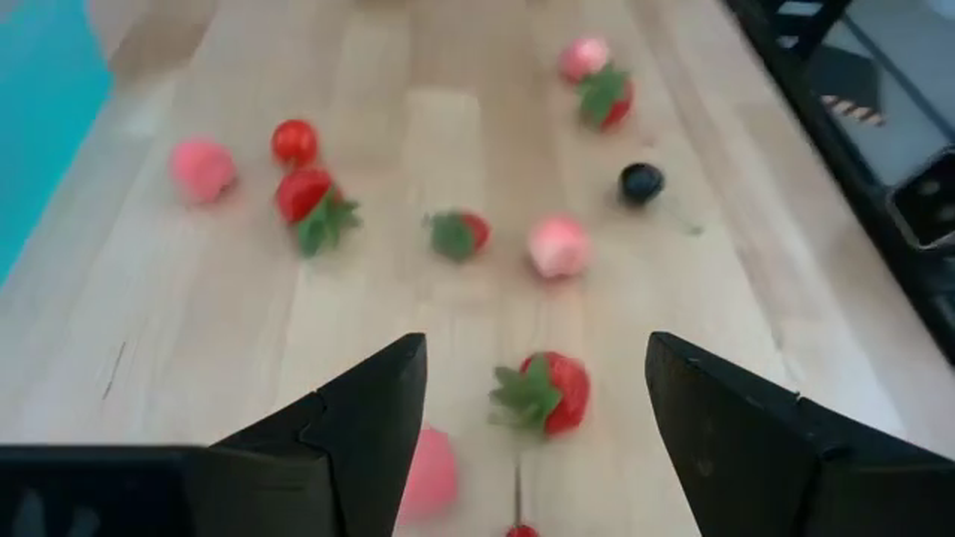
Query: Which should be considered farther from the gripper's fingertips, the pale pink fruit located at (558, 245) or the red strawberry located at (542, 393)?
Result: The pale pink fruit.
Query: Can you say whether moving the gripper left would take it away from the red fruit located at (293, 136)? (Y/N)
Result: N.
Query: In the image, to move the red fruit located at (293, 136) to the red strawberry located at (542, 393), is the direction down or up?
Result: Down.
